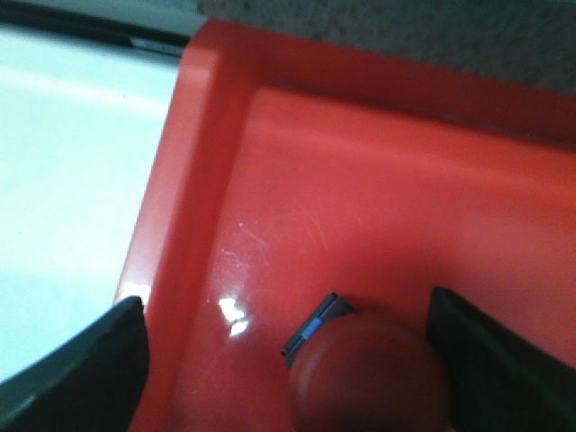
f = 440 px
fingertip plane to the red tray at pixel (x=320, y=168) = 3.3 inches
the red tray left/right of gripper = Right
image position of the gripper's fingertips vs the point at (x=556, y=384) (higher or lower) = Higher
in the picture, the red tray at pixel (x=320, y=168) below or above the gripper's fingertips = Above
